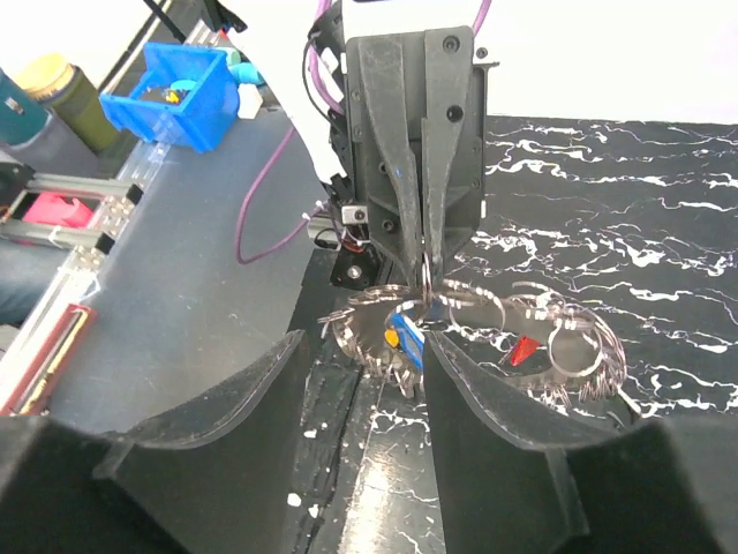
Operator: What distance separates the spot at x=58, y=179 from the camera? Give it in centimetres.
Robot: 88.3 cm
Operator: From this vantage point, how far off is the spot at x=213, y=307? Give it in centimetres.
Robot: 68.1 cm
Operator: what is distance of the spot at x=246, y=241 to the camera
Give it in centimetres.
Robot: 72.7 cm
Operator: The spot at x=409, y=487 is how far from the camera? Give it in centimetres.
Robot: 50.8 cm
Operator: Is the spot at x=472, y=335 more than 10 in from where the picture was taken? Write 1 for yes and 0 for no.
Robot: 1
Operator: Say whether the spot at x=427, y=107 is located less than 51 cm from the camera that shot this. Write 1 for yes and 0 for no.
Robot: 1
